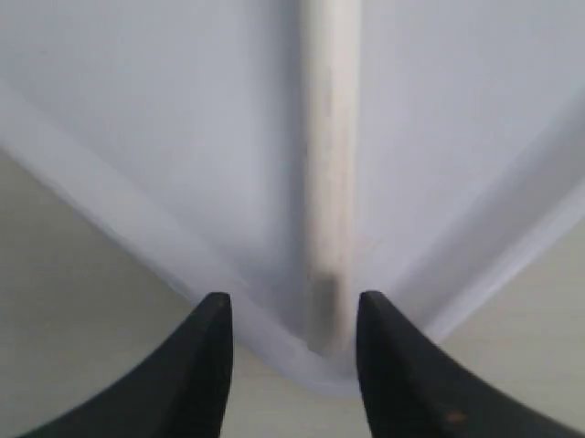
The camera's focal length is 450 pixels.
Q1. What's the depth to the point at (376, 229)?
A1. Approximately 0.145 m

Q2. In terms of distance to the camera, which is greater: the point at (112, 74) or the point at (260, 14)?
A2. The point at (112, 74)

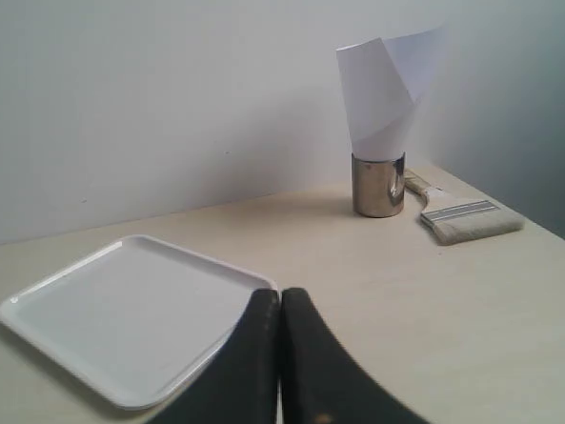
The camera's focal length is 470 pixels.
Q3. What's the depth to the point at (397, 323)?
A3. Approximately 0.442 m

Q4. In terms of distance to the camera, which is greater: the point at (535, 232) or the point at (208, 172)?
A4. The point at (208, 172)

